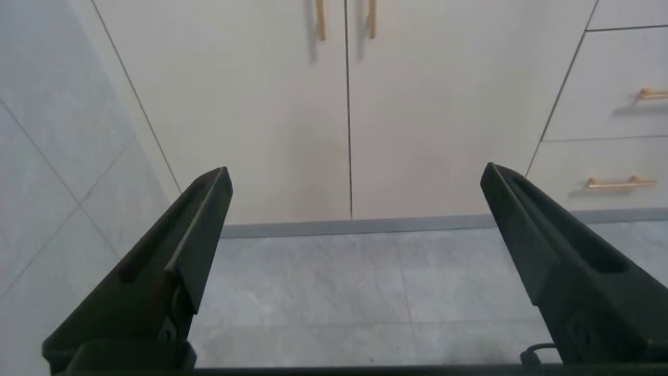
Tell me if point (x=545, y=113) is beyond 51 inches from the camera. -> no
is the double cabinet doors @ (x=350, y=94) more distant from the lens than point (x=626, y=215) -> no
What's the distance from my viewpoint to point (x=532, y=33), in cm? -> 53.1 centimeters
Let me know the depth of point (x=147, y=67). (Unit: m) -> 0.568 meters
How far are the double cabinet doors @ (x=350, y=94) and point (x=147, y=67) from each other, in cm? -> 34.4 centimeters
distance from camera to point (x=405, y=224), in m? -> 0.920 meters
